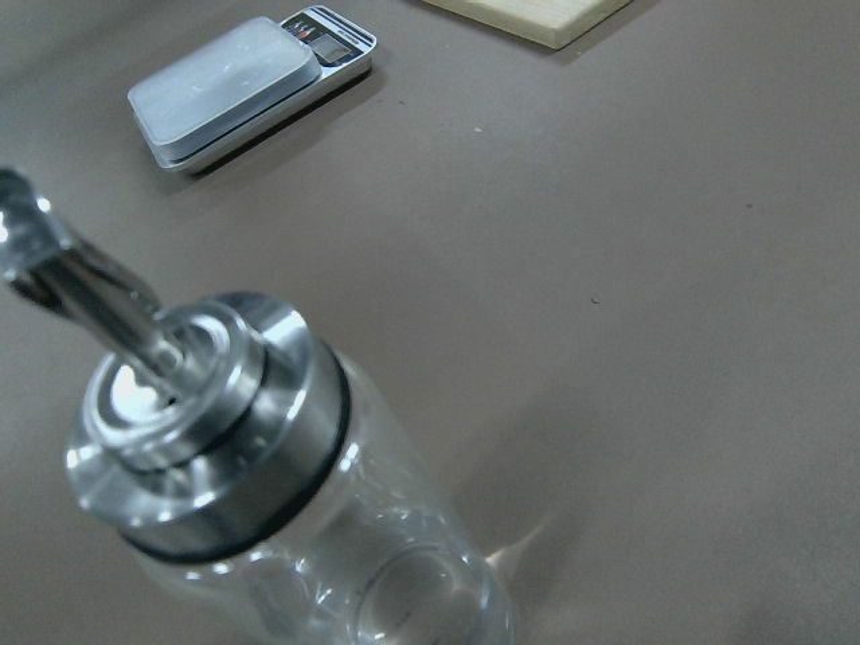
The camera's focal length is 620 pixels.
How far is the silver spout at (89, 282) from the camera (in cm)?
9.2
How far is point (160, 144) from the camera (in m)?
0.47
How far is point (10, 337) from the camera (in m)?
0.44
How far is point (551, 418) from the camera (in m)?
0.28
